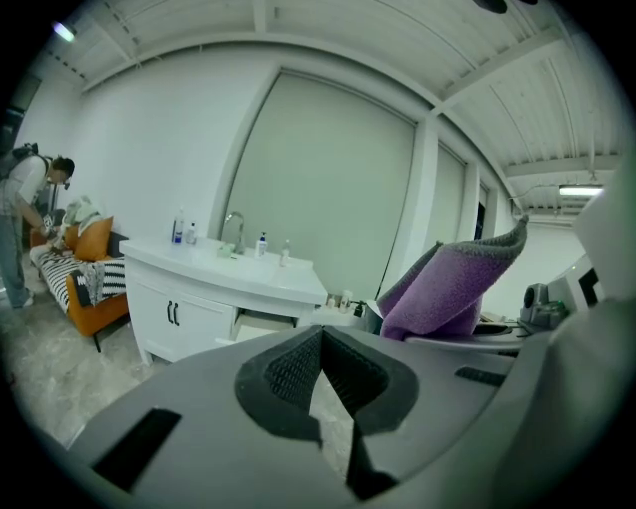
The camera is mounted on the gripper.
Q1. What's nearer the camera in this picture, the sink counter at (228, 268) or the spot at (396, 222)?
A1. The sink counter at (228, 268)

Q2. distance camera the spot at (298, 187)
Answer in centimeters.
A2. 111.7 cm

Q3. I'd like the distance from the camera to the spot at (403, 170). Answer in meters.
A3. 1.260 m

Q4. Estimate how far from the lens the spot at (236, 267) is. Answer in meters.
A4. 0.795 m

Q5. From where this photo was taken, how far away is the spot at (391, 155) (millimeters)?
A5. 1211 mm

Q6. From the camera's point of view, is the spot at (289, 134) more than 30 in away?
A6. Yes

